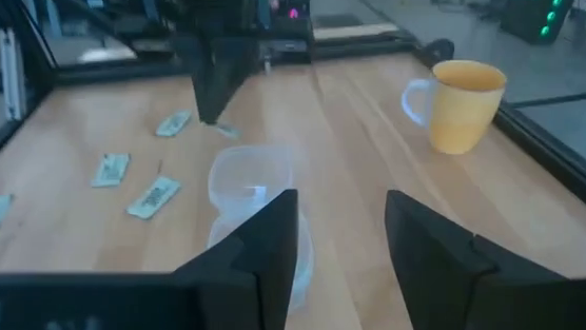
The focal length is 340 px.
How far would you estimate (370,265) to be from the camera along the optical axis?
32.9 centimetres

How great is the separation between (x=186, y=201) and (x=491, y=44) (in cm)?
393.3

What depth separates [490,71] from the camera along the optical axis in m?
0.413

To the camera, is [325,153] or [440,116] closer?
[440,116]

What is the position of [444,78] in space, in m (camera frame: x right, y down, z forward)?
(0.202, -0.115, 0.436)

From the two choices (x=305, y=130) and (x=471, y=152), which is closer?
(x=471, y=152)

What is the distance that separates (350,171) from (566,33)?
4307 mm

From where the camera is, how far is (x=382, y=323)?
0.284 meters

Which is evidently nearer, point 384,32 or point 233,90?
point 233,90

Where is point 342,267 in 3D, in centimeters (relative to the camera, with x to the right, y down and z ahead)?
(4.8, 9.9, 32.9)

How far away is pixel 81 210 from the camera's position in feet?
1.345

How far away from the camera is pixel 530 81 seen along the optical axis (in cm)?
271.7

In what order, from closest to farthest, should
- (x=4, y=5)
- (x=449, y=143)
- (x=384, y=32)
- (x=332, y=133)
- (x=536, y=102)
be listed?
(x=449, y=143), (x=332, y=133), (x=4, y=5), (x=384, y=32), (x=536, y=102)

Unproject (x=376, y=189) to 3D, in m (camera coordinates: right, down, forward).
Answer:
(0.103, 0.029, 0.411)

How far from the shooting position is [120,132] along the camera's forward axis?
21.36 inches

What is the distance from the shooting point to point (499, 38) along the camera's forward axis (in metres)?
3.508

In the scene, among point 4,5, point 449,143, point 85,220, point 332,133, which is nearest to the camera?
point 85,220

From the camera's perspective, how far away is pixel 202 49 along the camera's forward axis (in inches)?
12.38

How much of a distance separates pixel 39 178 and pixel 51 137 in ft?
0.347

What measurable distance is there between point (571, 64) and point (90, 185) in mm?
3910

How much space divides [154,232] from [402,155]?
1.062 feet

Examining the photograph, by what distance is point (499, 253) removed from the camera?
64 mm

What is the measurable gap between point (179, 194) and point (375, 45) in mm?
547
